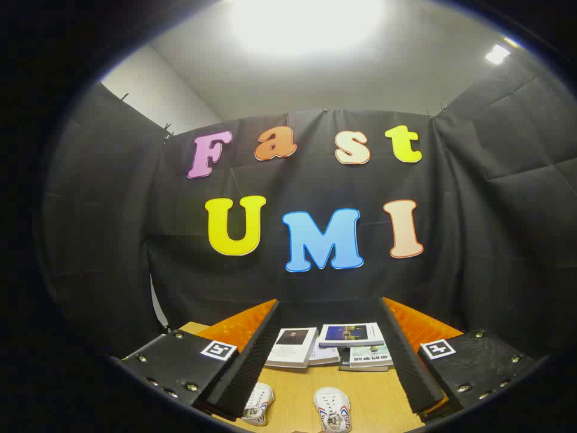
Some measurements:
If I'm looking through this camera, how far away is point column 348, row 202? 890 mm
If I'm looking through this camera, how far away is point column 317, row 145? 1006 mm
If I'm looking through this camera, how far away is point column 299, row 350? 530 mm
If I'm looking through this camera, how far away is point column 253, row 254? 932 mm
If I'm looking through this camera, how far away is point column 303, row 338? 610 mm
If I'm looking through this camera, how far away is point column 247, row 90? 2330 mm
